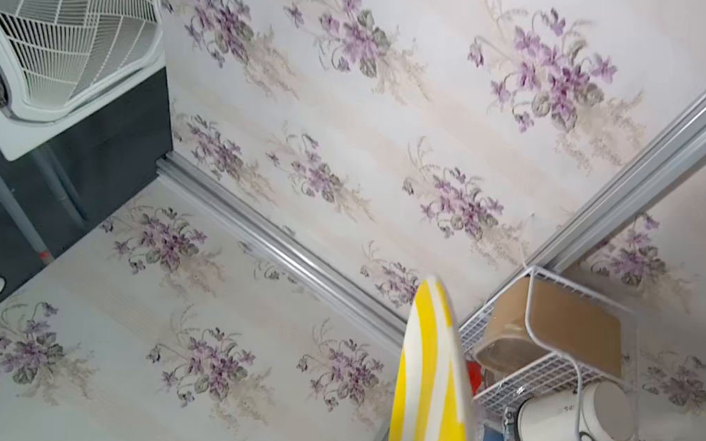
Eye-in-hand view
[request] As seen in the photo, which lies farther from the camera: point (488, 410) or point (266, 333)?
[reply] point (266, 333)
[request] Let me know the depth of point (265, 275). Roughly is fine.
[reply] Roughly 86 centimeters.
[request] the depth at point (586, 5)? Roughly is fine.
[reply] 37 centimeters, roughly.
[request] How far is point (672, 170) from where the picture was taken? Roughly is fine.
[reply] I'd estimate 35 centimeters.
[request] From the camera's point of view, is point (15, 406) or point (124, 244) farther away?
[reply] Looks like point (124, 244).
